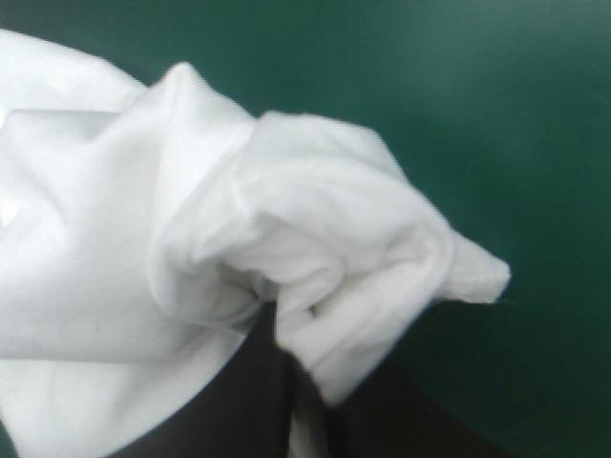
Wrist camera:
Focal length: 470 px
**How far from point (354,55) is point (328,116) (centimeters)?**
1.5 cm

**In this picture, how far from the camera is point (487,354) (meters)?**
0.111 m

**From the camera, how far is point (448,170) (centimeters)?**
10.5 cm

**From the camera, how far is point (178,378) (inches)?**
4.9 in

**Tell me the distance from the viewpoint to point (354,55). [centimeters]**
10.9 cm

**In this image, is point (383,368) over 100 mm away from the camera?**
no

